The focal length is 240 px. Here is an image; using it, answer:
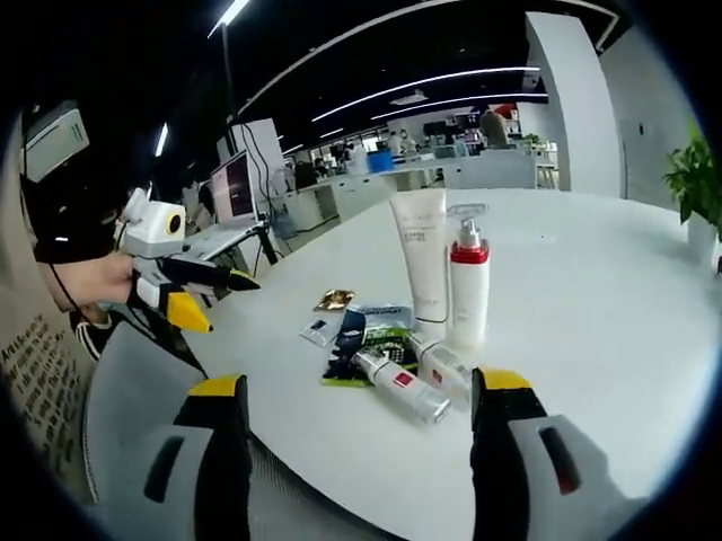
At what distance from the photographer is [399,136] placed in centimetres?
481.4

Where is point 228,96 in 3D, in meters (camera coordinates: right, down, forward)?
(-0.312, -0.413, 0.388)

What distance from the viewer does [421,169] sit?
7.763 ft

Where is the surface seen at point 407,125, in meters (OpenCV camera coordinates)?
(1.130, -3.363, 4.737)

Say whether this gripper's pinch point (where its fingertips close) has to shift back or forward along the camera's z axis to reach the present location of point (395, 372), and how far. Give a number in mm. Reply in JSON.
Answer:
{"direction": "forward", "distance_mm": 96}

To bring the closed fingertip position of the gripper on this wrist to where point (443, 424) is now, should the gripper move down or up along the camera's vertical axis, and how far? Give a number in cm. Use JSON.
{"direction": "down", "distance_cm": 9.3}

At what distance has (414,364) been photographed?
25.9 centimetres

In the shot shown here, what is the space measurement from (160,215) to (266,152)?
185.51 inches

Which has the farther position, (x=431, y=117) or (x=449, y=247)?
(x=431, y=117)

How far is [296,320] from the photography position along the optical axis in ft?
1.344

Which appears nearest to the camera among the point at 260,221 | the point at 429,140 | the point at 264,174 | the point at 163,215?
the point at 163,215

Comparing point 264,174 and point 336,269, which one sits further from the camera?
point 264,174

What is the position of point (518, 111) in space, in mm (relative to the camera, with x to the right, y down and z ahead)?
(3576, -3570, 3527)

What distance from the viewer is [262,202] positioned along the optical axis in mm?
4017

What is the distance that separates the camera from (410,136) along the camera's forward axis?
4.791m

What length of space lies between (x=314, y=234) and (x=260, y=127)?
9.026 feet

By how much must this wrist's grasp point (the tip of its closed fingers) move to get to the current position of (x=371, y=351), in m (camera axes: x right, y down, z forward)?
(0.003, 0.040, 0.138)

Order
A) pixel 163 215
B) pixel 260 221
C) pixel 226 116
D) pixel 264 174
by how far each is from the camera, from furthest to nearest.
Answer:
pixel 264 174, pixel 260 221, pixel 226 116, pixel 163 215

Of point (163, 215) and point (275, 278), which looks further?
point (275, 278)

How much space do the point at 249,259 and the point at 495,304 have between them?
2108mm

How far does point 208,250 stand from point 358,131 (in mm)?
5474

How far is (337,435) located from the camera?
198 millimetres

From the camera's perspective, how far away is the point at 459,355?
252mm

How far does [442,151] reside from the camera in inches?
123.13

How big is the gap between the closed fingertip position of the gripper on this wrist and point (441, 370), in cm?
12.1

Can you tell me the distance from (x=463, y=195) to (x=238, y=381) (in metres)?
1.018

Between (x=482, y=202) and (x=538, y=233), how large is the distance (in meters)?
0.348
